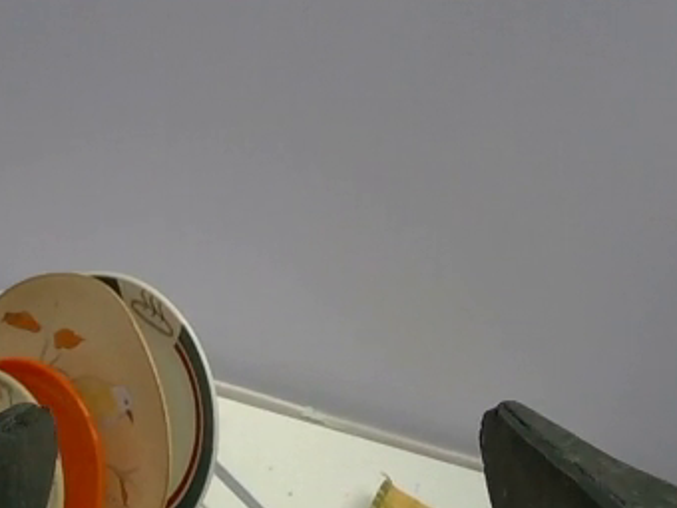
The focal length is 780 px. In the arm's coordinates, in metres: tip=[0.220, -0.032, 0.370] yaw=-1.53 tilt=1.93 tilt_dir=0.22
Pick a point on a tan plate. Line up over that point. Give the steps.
Tan plate: pixel (68, 321)
Spot straight below the gripper: below the picture
Error right in the picture ≈ -0.064 m
Error up in the picture ≈ 0.332 m
Picture right, in the arm's axes = (cos(yaw), sin(yaw)) = (cos(-1.53), sin(-1.53)) = (0.041, -0.999)
Picture up, in the arm's axes = (-sin(yaw), cos(yaw)) = (0.999, 0.041)
Move = error right × picture right + error up × picture up = -0.064 × (0.041, -0.999) + 0.332 × (0.999, 0.041) = (0.329, 0.078) m
Goal = tip + move = (0.220, -0.032) + (0.329, 0.078) = (0.549, 0.046) m
Distance to move = √(0.329² + 0.078²) = 0.338 m
Lined up before moving (within 0.02 m)? 0.338 ≥ 0.02, so no
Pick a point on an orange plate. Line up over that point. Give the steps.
Orange plate: pixel (82, 459)
Spot straight below the gripper: below the picture
Error right in the picture ≈ -0.022 m
Error up in the picture ≈ 0.252 m
Picture right, in the arm's axes = (cos(yaw), sin(yaw)) = (cos(-1.53), sin(-1.53)) = (0.041, -0.999)
Picture up, in the arm's axes = (-sin(yaw), cos(yaw)) = (0.999, 0.041)
Move = error right × picture right + error up × picture up = -0.022 × (0.041, -0.999) + 0.252 × (0.999, 0.041) = (0.251, 0.032) m
Goal = tip + move = (0.220, -0.032) + (0.251, 0.032) = (0.471, 0.000) m
Distance to move = √(0.251² + 0.032²) = 0.253 m
Lined up before moving (within 0.02 m)? 0.253 ≥ 0.02, so no
